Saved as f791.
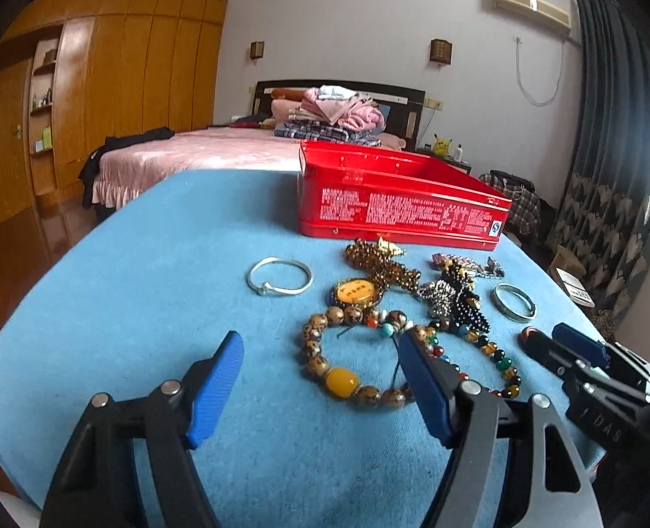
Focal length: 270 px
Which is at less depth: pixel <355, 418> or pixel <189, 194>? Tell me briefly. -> The closer one is pixel <355, 418>.
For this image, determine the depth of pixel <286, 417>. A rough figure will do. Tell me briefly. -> It's 101 millimeters away.
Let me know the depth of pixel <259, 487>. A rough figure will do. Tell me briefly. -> Somewhere near 71 millimeters.
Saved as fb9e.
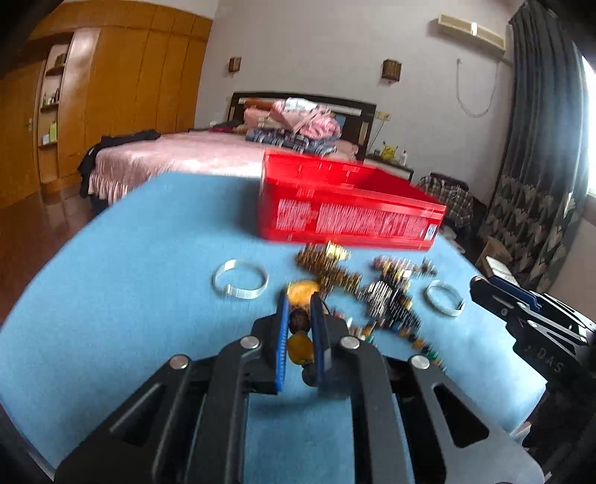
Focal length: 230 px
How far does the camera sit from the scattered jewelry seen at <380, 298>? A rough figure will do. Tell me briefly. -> The camera is 181 millimeters from the scattered jewelry seen at <380, 298>.
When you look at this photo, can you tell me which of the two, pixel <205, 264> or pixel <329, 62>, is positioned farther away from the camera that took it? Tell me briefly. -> Pixel <329, 62>.
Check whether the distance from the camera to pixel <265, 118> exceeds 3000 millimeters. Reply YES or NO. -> NO.
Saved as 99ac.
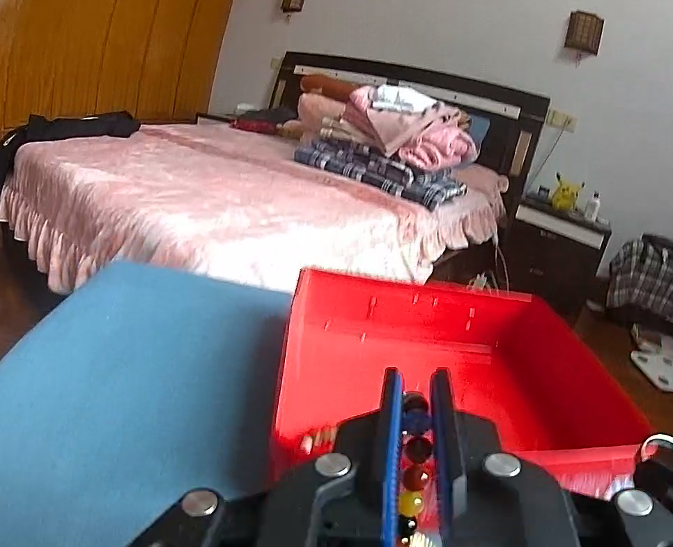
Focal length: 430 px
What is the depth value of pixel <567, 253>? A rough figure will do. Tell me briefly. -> Roughly 1827 millimeters.
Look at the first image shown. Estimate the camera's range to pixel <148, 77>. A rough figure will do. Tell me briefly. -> It's 1993 millimeters away.
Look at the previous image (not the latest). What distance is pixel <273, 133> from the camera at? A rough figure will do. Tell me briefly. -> 1437 millimeters.
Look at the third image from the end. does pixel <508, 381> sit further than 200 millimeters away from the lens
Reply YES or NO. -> NO.
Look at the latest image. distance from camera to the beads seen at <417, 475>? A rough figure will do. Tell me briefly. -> The depth is 99 millimeters.
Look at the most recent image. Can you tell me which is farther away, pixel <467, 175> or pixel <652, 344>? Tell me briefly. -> Pixel <467, 175> is further.
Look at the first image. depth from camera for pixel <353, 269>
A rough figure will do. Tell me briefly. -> Somewhere near 212 millimeters.
